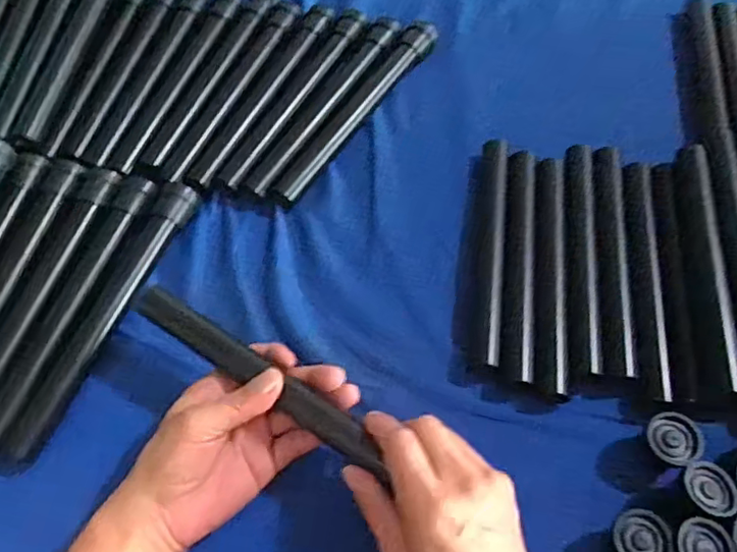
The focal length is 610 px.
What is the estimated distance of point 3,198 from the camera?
53.8 cm

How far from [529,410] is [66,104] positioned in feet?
1.664

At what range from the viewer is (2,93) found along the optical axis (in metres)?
0.572

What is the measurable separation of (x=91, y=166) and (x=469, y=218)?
0.343 metres

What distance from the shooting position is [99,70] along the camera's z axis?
61.5 cm

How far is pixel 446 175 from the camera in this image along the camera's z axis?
557 millimetres

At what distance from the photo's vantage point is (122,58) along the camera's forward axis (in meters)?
0.624

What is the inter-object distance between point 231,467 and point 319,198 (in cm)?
24.8

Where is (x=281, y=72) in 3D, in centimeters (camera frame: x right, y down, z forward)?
(-8.6, -20.3, 60.9)

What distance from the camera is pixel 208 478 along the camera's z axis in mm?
399

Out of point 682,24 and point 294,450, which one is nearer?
point 294,450

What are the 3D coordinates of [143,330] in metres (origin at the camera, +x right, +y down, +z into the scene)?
(-0.181, 0.044, 0.492)

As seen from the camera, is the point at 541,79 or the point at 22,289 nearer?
the point at 22,289

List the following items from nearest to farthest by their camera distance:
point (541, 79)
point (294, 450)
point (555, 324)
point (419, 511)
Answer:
point (419, 511), point (294, 450), point (555, 324), point (541, 79)

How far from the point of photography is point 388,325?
494 mm

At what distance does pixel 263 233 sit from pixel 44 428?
227mm

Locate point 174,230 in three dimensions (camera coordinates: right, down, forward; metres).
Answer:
(-0.168, -0.039, 0.531)

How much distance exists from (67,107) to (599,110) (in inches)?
20.05

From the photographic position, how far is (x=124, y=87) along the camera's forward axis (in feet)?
1.990

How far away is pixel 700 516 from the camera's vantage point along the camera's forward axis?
0.384 metres

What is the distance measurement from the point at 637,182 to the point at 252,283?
1.122ft

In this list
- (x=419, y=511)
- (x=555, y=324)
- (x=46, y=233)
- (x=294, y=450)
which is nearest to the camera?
(x=419, y=511)

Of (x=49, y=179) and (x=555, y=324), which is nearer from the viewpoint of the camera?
(x=555, y=324)
